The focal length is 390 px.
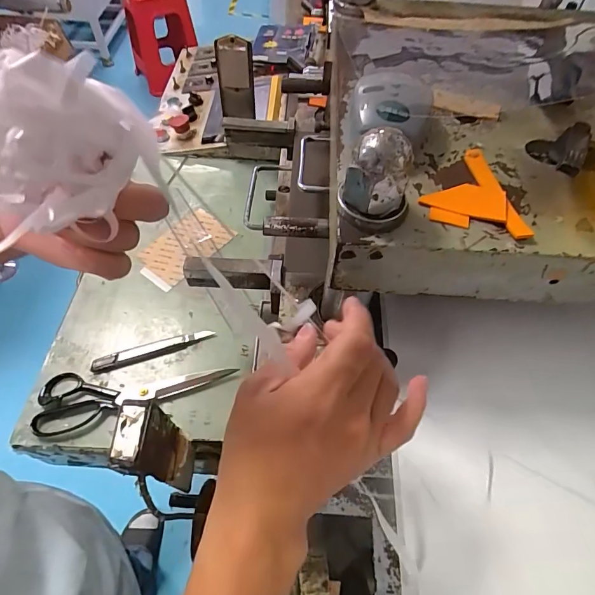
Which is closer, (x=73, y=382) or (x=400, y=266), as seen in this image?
(x=400, y=266)

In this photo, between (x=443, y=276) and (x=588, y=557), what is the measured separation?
0.841 ft

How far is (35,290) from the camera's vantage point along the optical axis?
1.56m

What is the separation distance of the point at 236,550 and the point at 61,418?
39.6 cm

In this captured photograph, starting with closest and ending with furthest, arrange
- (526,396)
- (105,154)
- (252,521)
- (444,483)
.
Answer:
(105,154) < (252,521) < (444,483) < (526,396)

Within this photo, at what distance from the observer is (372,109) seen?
320 mm

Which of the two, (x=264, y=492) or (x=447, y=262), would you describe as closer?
(x=264, y=492)

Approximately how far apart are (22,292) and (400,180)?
1743 mm

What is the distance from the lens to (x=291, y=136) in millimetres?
605

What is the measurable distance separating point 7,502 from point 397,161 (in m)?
0.40

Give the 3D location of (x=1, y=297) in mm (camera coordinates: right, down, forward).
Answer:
(-1188, -1, 1579)

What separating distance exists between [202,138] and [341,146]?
52.6cm

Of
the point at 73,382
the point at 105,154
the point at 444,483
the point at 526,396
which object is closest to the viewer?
the point at 105,154

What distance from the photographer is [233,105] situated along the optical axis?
70.9 cm

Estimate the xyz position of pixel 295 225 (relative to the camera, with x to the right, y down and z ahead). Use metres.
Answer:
(-0.002, -0.071, 0.390)

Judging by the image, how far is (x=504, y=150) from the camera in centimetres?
34.8

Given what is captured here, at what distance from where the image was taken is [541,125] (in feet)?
1.24

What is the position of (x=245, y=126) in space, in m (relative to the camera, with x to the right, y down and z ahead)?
(-0.078, -0.259, 0.595)

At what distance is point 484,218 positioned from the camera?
0.974ft

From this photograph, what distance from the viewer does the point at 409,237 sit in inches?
11.29

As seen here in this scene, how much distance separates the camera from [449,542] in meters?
0.32

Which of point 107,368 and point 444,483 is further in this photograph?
point 107,368

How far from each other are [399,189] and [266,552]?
0.23m
